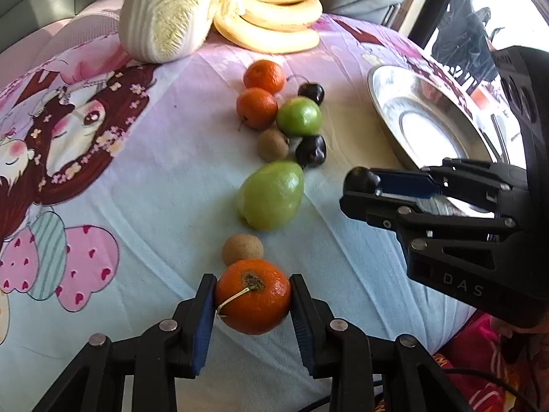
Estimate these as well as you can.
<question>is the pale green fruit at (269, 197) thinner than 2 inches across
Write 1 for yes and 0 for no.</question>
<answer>1</answer>
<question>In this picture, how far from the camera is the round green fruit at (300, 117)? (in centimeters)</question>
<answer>around 16.8 centimeters</answer>
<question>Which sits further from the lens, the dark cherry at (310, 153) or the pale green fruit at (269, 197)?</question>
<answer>the dark cherry</answer>
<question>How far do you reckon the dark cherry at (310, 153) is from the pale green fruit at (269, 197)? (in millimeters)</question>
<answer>around 63 millimeters</answer>
